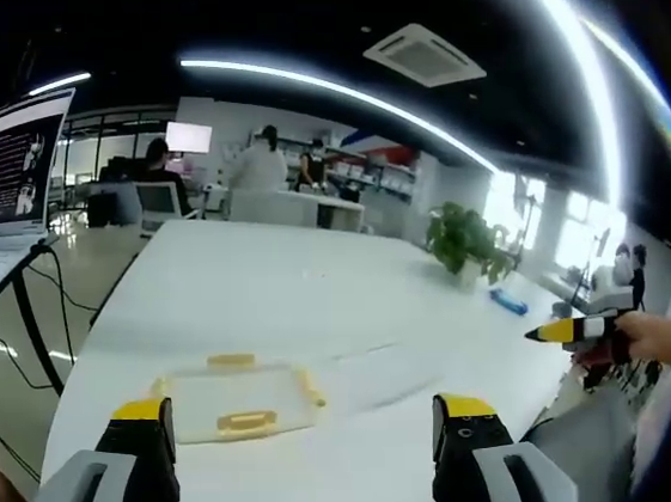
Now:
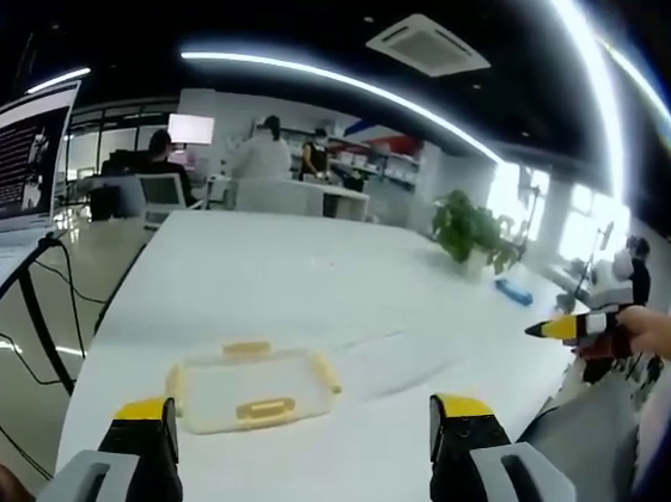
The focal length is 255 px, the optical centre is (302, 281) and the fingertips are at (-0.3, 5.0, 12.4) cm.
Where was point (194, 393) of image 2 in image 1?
[178, 403]
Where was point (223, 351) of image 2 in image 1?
[207, 363]
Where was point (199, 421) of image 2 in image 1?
[181, 431]
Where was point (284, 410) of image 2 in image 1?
[264, 423]
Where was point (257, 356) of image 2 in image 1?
[242, 368]
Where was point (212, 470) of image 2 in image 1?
[192, 479]
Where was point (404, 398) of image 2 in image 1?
[394, 411]
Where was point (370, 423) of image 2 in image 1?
[355, 437]
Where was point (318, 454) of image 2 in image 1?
[299, 468]
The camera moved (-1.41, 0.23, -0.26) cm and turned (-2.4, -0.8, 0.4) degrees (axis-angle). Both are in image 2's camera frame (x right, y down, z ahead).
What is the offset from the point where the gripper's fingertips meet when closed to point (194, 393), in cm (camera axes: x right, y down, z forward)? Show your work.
Match in image 1: (178, 403)
Lens distortion: too large to triangulate
Estimated depth ≈ 25.4 cm
Right of the camera ≈ -12.5 cm
Down from the camera ≈ 12.9 cm
Offset = (right, down, depth) − fingertips = (-12.5, 12.9, 25.4) − (-0.3, 5.0, 12.4) = (-12.2, 7.9, 13.0) cm
Is that point where the fingertips would close? no
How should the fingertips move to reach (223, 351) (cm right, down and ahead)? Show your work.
Match in image 1: (207, 363)
Lens distortion: too large to triangulate
Estimated depth ≈ 29.8 cm
Right of the camera ≈ -10.0 cm
Down from the camera ≈ 8.9 cm
Offset = (right, down, depth) − fingertips = (-10.0, 8.9, 29.8) − (-0.3, 5.0, 12.4) = (-9.7, 3.9, 17.4) cm
Is that point where the fingertips would close? no
